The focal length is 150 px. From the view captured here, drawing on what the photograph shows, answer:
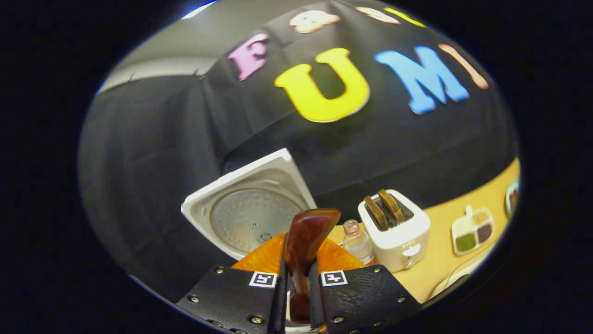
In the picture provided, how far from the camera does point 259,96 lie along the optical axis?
1.896 feet

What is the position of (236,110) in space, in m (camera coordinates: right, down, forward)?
(-0.320, -0.352, 0.672)

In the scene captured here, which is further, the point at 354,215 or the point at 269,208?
the point at 354,215

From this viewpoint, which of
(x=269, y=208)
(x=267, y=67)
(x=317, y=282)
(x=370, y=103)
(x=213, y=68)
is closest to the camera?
(x=317, y=282)

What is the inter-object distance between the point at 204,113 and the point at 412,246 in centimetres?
110.7

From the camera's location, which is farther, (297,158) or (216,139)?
(216,139)

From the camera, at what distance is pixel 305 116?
0.507m

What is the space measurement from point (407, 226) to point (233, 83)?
38.87 inches

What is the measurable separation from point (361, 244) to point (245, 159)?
64.3 centimetres

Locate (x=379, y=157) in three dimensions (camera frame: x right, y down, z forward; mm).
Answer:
(270, -49, 443)

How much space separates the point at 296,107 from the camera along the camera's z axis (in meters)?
0.514

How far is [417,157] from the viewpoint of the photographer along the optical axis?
14.95 inches

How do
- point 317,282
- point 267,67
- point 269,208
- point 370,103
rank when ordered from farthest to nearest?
1. point 267,67
2. point 370,103
3. point 269,208
4. point 317,282

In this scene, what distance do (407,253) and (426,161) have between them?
36.9 cm

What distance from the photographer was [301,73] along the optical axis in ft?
1.482

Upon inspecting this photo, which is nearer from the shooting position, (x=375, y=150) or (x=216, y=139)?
(x=375, y=150)

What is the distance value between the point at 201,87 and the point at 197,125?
0.336 meters

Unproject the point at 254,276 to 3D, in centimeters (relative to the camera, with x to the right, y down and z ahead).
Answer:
(-2.4, 6.6, 6.0)

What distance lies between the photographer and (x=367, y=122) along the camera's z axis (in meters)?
0.426

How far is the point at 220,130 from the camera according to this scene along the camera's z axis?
2.501 feet

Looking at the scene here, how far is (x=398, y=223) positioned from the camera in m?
0.218

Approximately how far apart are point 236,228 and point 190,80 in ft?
4.129

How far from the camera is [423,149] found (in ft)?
1.181
